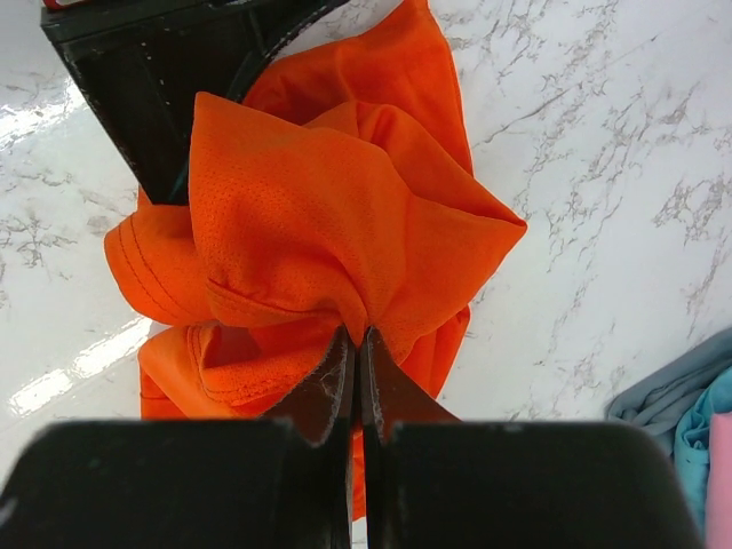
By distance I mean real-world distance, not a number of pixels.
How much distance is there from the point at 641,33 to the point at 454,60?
0.18 m

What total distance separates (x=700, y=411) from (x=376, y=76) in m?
0.44

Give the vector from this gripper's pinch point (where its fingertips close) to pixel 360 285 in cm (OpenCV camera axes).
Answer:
(0.1, -1.7, 0.7)

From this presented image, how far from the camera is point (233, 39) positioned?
159 millimetres

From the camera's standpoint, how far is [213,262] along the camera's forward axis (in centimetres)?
14.7

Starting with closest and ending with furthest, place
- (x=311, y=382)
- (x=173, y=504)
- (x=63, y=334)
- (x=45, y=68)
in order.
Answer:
1. (x=173, y=504)
2. (x=311, y=382)
3. (x=45, y=68)
4. (x=63, y=334)

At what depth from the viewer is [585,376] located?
0.43 meters

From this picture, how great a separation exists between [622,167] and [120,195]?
396 mm

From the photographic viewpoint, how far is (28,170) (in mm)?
254

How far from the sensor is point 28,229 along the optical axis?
0.854 feet

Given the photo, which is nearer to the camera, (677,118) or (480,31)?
(480,31)

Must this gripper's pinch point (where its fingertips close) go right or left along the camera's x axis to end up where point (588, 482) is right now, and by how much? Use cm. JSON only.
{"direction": "right", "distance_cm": 1.8}

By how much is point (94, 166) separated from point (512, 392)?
1.211 feet

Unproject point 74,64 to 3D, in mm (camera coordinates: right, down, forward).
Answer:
(-90, -66, 137)

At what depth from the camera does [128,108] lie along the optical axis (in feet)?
0.51

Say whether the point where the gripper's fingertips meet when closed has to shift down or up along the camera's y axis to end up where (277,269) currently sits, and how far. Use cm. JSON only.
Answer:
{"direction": "up", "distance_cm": 2.3}

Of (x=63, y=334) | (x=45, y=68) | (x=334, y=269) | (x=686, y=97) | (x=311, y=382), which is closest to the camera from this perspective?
(x=311, y=382)

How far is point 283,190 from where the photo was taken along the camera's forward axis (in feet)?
0.48

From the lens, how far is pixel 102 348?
28.7 cm

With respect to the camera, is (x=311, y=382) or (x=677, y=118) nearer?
(x=311, y=382)

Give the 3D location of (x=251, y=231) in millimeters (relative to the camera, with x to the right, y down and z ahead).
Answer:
(-37, -14, 147)

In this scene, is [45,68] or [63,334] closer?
[45,68]

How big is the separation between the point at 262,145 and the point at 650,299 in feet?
1.41

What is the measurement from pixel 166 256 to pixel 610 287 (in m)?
0.39

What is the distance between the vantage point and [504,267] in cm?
37.1

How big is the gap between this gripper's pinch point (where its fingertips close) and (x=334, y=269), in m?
0.03

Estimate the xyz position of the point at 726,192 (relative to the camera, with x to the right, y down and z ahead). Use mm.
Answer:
(358, -82, 436)
